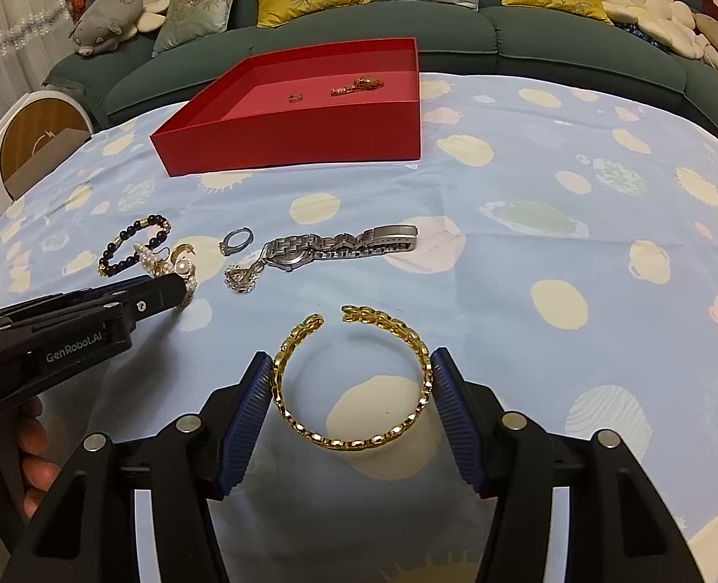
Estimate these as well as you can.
Depth check: which is nearer the camera, the point at column 85, row 280 or the point at column 585, row 33? Answer: the point at column 85, row 280
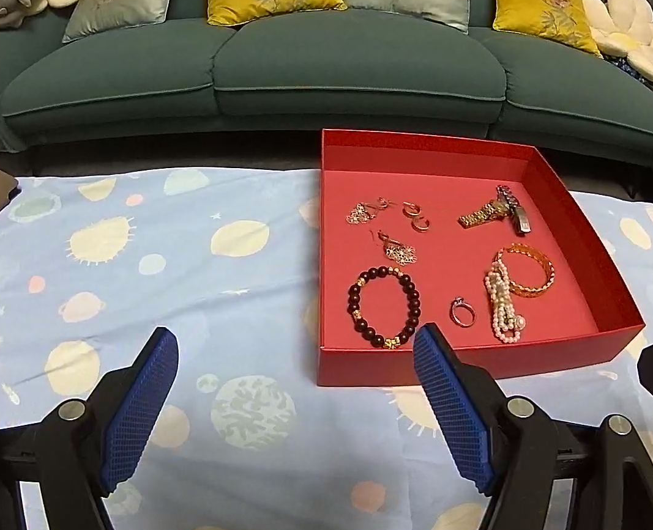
Depth check: which is nearer the camera, the point at column 241, row 313 or the point at column 143, row 93? Answer: the point at column 241, row 313
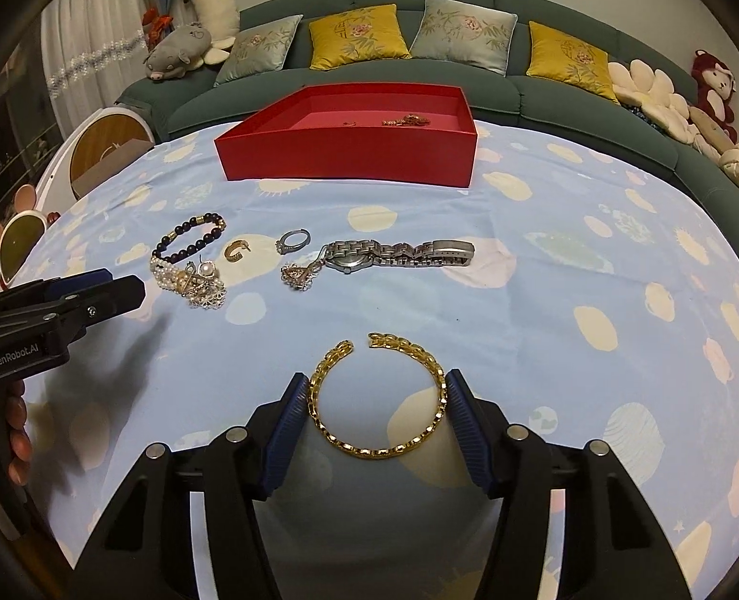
Depth check: which is nearer the camera, the point at column 248, row 465 or the point at column 467, row 169? Answer: the point at column 248, row 465
